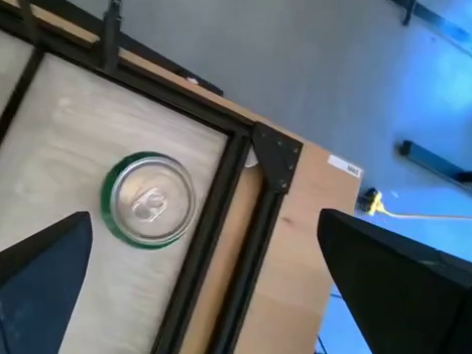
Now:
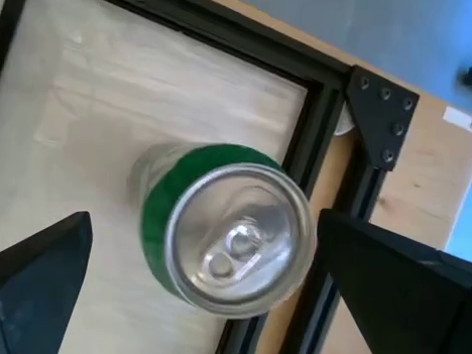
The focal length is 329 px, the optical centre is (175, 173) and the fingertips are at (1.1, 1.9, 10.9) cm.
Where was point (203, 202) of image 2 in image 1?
[133, 178]
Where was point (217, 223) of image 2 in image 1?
[140, 190]
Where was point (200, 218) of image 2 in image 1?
[131, 187]
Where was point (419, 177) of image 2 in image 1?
[313, 203]
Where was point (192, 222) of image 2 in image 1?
[126, 189]
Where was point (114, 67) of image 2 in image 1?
[94, 114]
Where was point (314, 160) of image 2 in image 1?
[230, 184]
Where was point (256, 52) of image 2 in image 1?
[191, 110]
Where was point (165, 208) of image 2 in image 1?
[112, 181]
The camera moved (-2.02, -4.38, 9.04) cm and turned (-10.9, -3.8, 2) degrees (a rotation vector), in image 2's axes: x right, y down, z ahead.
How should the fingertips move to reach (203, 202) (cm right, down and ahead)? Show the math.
In image 1: (133, 178)
Lens distortion: small
With the camera's turn undone = (133, 178) rotated by (10.9, 3.8, -2) degrees = (154, 116)
Parallax in y = 116 - 202 = -86 px
Pixels from centre = 116 - 173 = -57 px
Depth = (focal length * move down - pixels from centre * move ahead) / parallax = (329 * (-4.38) - (-57) * 9.04) / (-86) = (-1441.02 - (-515.28)) / (-86) = -925.74 / (-86) = 10.8 cm
Right of the camera = (x - centre x) * depth / focal length = (203 - 175) * 10.8 / 329 = 0.9 cm
Down from the camera = (y - centre y) * depth / focal length = (202 - 173) * 10.8 / 329 = 1.0 cm
Offset = (right, down, depth) - fingertips = (0.9, 1.0, 10.8) - (1.1, 1.9, 10.9) = (-0.2, -0.9, -0.1) cm
Would closing now pinch that exact spot? yes
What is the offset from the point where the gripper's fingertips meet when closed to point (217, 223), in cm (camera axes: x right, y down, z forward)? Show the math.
In image 1: (140, 190)
Lens distortion: small
With the camera's turn undone = (140, 190) rotated by (10.9, 3.8, -2) degrees = (161, 128)
Parallax in y = 128 - 223 = -95 px
Pixels from centre = 128 - 173 = -45 px
Depth = (focal length * move down - pixels from centre * move ahead) / parallax = (329 * (-4.38) - (-45) * 9.04) / (-95) = (-1441.02 - (-406.8)) / (-95) = -1034.22 / (-95) = 10.9 cm
Right of the camera = (x - centre x) * depth / focal length = (217 - 175) * 10.9 / 329 = 1.4 cm
Down from the camera = (y - centre y) * depth / focal length = (223 - 173) * 10.9 / 329 = 1.7 cm
Offset = (right, down, depth) - fingertips = (1.4, 1.7, 10.9) - (1.1, 1.9, 10.9) = (0.3, -0.2, 0.0) cm
Would closing now pinch that exact spot? yes
